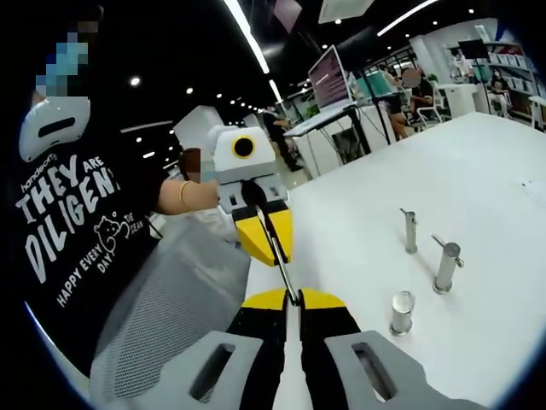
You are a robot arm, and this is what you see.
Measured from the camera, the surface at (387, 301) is 6.4 inches away.
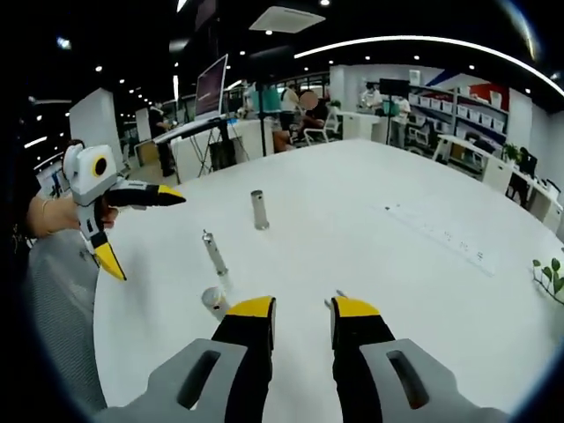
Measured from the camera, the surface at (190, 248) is 10.6 inches away.
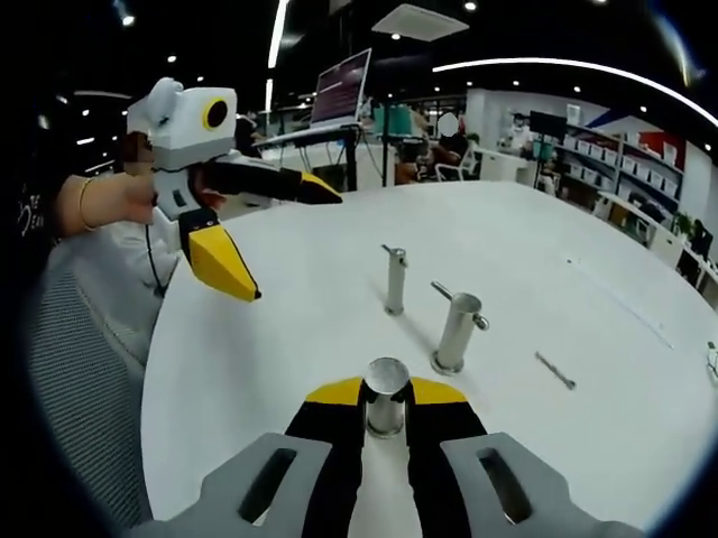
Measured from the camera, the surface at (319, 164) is 70.6 inches away.
